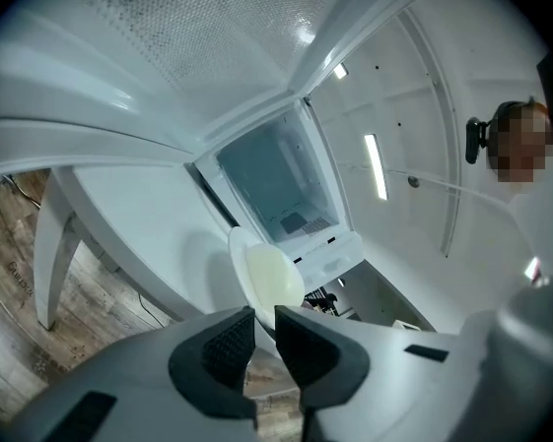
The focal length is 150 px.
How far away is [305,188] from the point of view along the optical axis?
0.516 meters

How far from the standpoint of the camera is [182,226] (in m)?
0.144

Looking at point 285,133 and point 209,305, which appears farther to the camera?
point 285,133

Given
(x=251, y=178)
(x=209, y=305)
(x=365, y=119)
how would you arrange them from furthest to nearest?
(x=365, y=119) > (x=251, y=178) > (x=209, y=305)

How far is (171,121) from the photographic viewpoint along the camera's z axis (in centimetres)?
9.3

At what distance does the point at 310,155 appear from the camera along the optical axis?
0.298 meters

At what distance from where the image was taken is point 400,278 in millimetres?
2163

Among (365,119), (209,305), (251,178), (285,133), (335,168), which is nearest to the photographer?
(209,305)

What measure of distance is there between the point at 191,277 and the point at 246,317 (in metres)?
0.062

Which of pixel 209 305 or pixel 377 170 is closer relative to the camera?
pixel 209 305

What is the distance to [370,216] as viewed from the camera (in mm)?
3694

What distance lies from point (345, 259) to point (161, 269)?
0.390 m

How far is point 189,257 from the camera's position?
12.7 cm

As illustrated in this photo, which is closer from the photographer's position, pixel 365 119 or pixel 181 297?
pixel 181 297

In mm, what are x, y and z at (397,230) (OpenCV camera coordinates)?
(2798, 186, 2938)

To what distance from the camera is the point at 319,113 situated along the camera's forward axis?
3913 millimetres

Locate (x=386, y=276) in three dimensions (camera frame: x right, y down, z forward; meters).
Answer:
(2.071, 0.988, 2.333)

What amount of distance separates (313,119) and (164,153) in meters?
0.254

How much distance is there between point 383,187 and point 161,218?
3.083 m

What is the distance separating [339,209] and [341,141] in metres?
4.445

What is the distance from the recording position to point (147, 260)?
7.7 cm

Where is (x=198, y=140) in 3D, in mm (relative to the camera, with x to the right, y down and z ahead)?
(-101, -109, 170)

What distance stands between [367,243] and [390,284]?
1.104 meters
